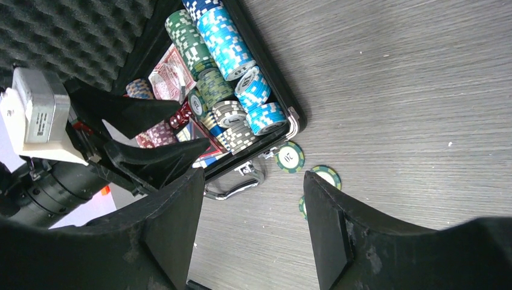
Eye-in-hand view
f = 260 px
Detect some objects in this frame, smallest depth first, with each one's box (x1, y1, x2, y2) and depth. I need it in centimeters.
green poker chip: [275, 141, 305, 173], 31.1 cm
green poker chip: [188, 89, 208, 120], 32.7 cm

